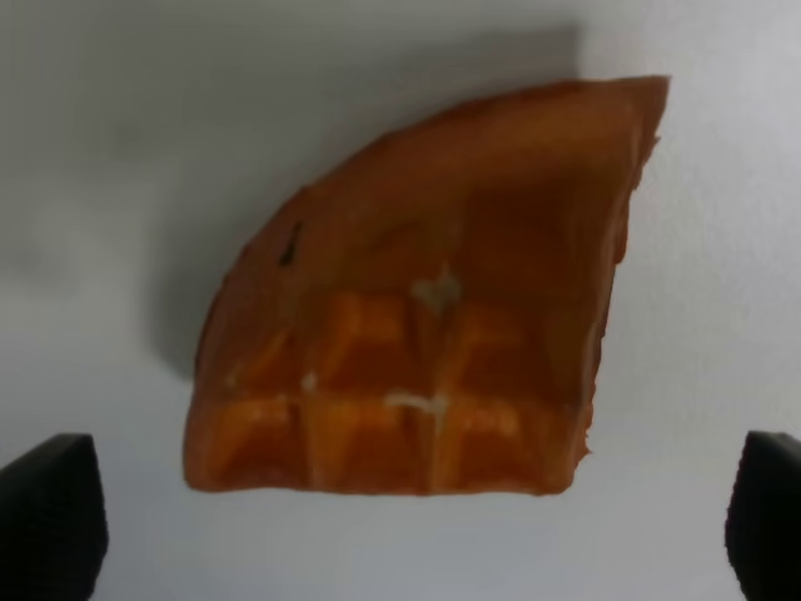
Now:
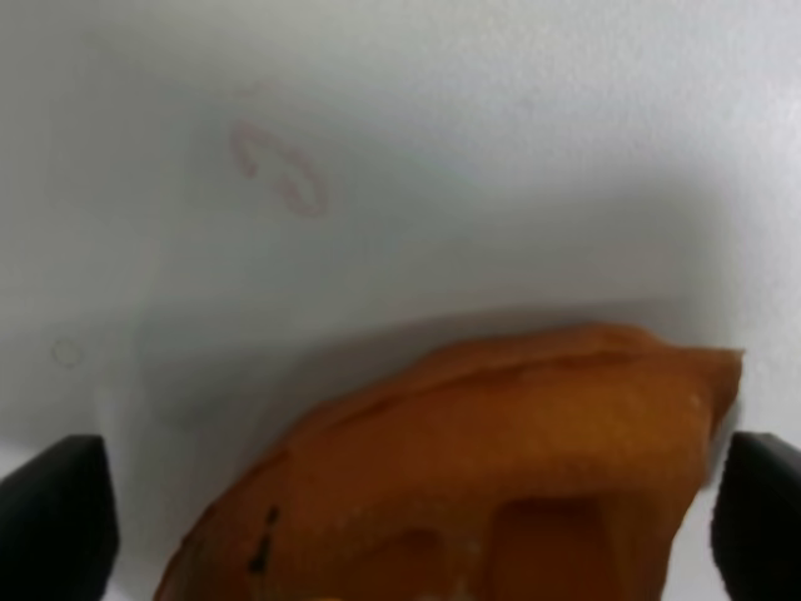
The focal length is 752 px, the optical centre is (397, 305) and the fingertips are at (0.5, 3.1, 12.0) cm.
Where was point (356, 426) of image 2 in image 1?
[365, 159]
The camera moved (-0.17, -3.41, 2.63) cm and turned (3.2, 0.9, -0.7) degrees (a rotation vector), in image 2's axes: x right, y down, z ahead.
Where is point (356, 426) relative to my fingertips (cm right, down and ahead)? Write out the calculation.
Match in image 1: (365, 159)
Lens distortion: small
With the camera's turn undone = (365, 159) rotated by (-3.2, -0.9, 0.7) degrees = (355, 202)
Shift in y = 202 - 426 = -224 px
Pixels from centre = 202 - 305 = -103 px
Depth = (focal length * move down - pixels from centre * move ahead) / shift = (752 * (-3.41) - (-103) * 2.63) / (-224) = (-2564.32 - (-270.89)) / (-224) = -2293.43 / (-224) = 10.2 cm
Right of the camera = (x - centre x) * depth / focal length = (356 - 397) * 10.2 / 752 = -0.6 cm
Down from the camera = (y - centre y) * depth / focal length = (426 - 305) * 10.2 / 752 = 1.6 cm
Offset = (right, down, depth) - fingertips = (-0.6, 1.6, 10.2) - (0.5, 3.1, 12.0) = (-1.1, -1.5, -1.8) cm
Is that point where the fingertips would close? no
